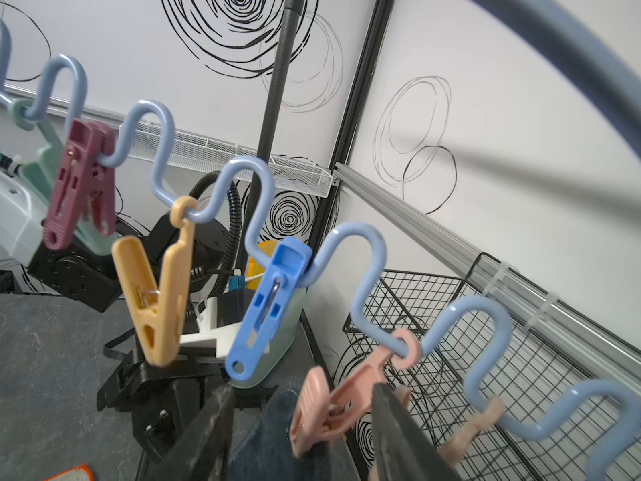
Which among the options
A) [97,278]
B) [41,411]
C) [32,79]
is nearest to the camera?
[97,278]

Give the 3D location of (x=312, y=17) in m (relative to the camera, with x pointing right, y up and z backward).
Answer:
(-0.020, 0.460, -0.592)

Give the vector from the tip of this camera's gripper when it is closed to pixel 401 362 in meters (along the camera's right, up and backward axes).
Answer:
(0.037, 0.007, -0.010)

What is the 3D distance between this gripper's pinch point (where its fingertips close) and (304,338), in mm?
662

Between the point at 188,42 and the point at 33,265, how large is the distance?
1.667ft

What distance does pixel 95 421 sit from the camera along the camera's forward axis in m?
0.40

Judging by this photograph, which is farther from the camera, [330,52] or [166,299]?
[330,52]

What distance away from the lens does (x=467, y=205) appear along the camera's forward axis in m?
0.41

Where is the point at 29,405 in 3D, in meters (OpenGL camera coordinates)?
(-0.458, -0.242, -0.390)

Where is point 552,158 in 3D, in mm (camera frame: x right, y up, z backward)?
(256, 85, -317)

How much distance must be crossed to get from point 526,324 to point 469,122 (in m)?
0.27

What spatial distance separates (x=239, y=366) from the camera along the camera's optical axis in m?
0.12

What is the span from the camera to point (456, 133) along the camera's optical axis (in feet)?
1.43

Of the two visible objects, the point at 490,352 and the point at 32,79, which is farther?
the point at 32,79

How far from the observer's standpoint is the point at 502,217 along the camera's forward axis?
36.2 centimetres

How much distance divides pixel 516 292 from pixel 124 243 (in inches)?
14.14

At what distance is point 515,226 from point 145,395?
42.2 centimetres

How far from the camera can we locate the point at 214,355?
0.763 ft

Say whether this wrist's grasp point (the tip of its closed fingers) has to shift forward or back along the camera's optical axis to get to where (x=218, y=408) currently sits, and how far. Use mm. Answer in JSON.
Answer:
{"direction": "back", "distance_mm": 19}

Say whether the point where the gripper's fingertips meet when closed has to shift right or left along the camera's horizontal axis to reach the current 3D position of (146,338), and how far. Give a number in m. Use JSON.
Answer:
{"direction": "left", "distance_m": 0.078}

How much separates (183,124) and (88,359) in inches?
19.14

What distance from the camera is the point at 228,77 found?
0.58m

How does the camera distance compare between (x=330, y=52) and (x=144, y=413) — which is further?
(x=330, y=52)

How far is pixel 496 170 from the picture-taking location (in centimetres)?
37.3

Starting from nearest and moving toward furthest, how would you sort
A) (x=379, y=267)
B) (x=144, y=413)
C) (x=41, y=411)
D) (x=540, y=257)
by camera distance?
(x=379, y=267) → (x=144, y=413) → (x=540, y=257) → (x=41, y=411)

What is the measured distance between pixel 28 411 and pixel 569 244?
75.5 centimetres

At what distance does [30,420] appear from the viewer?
375mm
